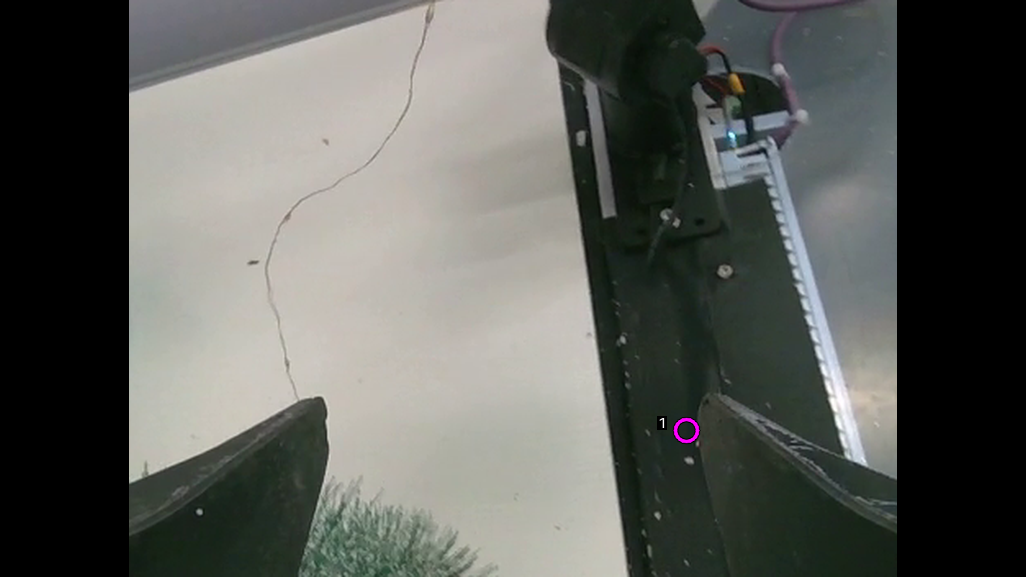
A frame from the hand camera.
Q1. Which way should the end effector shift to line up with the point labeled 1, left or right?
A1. The side of the gripper that the point labeled 1 is on is the right.

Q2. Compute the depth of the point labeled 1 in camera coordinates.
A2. Relative to the camera, the point labeled 1 sits at a depth of 396 millimetres.

